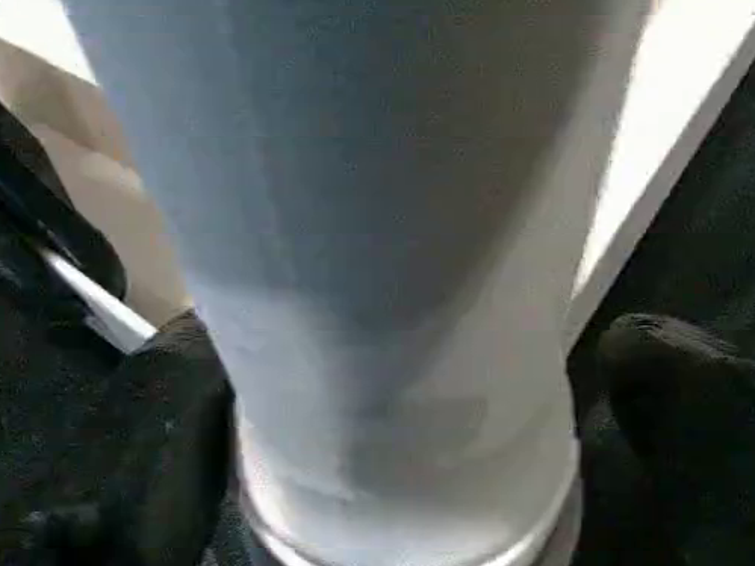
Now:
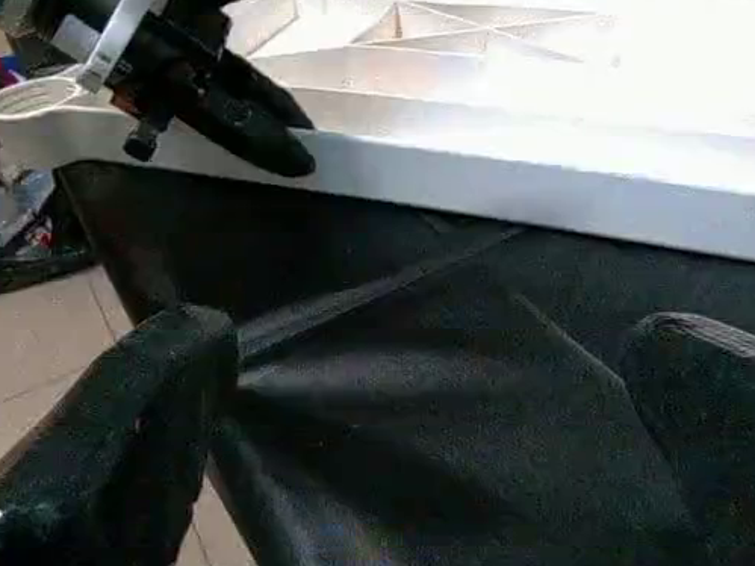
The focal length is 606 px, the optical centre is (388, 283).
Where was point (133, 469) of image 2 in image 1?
on the gripper
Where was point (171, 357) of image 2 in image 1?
on the gripper
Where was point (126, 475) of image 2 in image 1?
on the gripper
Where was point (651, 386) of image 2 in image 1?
on the gripper
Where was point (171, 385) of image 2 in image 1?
on the gripper
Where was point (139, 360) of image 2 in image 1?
on the gripper
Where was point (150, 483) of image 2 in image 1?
on the gripper
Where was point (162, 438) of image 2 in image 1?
on the gripper
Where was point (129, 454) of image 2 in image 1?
on the gripper
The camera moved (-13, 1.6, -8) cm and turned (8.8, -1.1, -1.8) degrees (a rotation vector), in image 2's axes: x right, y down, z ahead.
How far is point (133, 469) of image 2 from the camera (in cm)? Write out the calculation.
Same point in image 1: it moves with the camera, so can't triangulate
Depth by eye ≈ 6.7 cm
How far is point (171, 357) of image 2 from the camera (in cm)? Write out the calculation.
Same point in image 1: it moves with the camera, so can't triangulate
Depth by eye ≈ 7.8 cm
